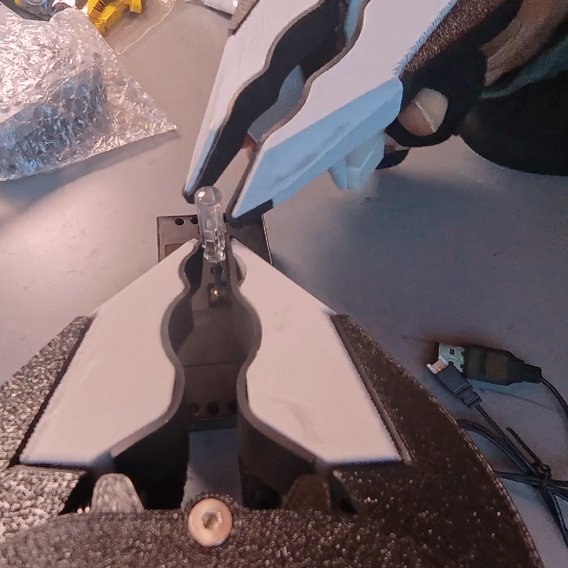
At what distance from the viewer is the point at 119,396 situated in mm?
70

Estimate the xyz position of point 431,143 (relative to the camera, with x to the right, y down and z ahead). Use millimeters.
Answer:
(62, -61, 178)

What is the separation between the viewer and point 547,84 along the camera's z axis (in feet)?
1.043

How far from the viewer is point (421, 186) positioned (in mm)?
270

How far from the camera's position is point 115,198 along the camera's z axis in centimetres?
21.7

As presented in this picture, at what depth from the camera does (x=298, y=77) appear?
0.158 metres

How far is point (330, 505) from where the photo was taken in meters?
0.062

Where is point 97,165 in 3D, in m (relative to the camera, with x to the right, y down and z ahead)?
(-0.122, -0.077, 0.227)

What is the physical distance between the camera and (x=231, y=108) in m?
0.128

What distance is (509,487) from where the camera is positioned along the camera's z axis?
0.591ft

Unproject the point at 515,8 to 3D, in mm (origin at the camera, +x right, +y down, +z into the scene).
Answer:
(69, -85, 131)

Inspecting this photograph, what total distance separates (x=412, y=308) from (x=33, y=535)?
0.660 feet

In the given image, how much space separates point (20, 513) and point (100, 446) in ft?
0.047

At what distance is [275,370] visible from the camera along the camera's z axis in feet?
0.270
